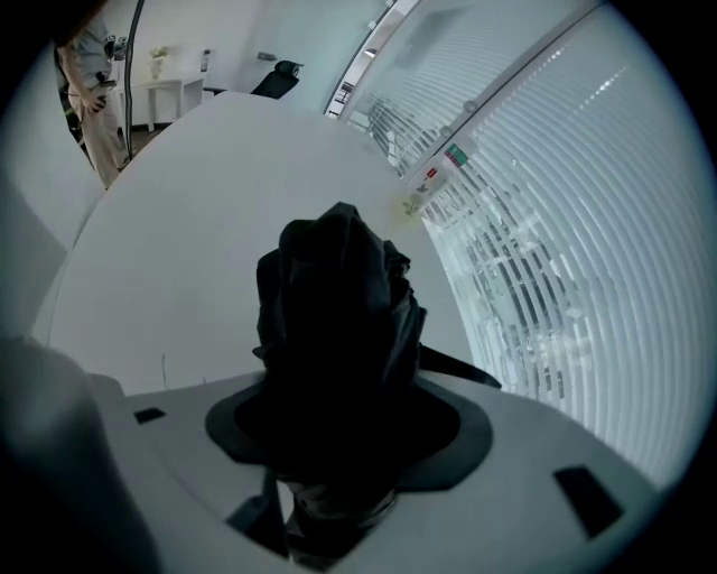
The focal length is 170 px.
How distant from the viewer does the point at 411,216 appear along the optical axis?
1.342 ft

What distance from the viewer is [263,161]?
0.262 meters

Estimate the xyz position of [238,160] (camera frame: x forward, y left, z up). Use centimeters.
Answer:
(23.3, 22.4, 23.2)

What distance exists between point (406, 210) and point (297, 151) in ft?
0.991

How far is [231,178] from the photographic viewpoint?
21.2cm

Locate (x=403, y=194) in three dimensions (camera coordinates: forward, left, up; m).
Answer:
(0.437, -0.129, 0.258)

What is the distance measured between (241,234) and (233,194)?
8.2 centimetres

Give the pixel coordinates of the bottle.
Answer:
(417, 203)

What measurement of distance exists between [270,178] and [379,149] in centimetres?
49.5

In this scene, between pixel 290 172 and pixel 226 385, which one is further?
pixel 290 172

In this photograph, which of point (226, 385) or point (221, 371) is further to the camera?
point (221, 371)

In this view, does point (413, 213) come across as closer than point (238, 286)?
No

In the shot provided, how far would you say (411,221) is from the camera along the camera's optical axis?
0.402 meters

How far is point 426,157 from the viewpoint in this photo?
379 millimetres

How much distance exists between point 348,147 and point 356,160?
8.3 cm

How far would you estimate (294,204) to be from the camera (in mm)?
252

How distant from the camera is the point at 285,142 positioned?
319 mm

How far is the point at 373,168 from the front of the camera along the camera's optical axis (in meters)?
0.436
